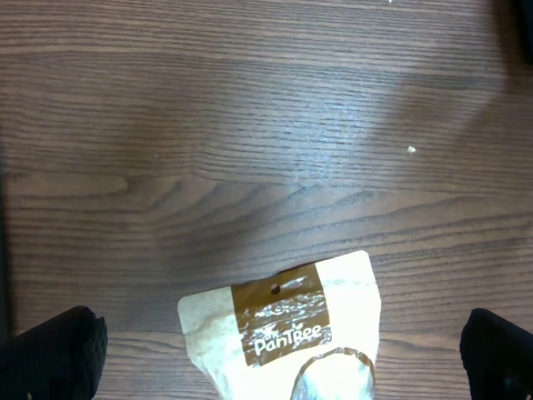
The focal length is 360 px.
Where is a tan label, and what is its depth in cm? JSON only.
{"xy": [278, 301], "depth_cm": 27.4}
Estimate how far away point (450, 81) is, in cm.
27.6
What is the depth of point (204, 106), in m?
0.264
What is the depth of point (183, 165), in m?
0.269
